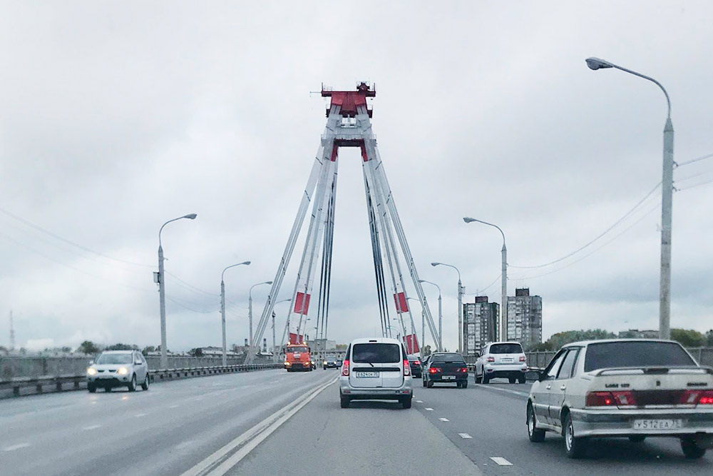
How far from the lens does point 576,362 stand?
12.3 meters

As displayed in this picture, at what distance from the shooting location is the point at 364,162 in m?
78.9

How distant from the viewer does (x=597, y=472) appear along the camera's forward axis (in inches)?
421

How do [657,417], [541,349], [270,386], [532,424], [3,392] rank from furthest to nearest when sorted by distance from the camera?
[541,349]
[270,386]
[3,392]
[532,424]
[657,417]

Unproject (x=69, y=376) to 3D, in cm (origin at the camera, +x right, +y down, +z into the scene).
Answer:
(-1266, 610, 3978)

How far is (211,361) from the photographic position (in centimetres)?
7612

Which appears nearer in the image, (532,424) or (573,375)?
(573,375)

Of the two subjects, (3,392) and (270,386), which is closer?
(3,392)

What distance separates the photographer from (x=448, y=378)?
37969 mm

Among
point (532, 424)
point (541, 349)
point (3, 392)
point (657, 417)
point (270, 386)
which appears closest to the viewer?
point (657, 417)

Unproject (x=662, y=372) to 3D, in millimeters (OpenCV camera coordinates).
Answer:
(3795, 1661, 11180)

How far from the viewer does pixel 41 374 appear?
3738 cm

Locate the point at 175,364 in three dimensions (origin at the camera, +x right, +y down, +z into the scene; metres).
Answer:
(-12.16, 8.46, 60.44)

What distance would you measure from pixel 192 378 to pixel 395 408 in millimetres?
38225

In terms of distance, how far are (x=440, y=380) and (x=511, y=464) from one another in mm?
26889

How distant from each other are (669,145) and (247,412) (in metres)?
13.0

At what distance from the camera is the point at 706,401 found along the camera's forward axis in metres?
11.1

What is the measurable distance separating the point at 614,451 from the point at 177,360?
51.0 metres

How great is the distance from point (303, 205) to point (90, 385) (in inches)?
1590

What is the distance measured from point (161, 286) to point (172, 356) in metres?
11.9

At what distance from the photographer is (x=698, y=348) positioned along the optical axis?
28375 mm

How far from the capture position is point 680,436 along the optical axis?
443 inches

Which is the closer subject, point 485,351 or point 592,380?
point 592,380
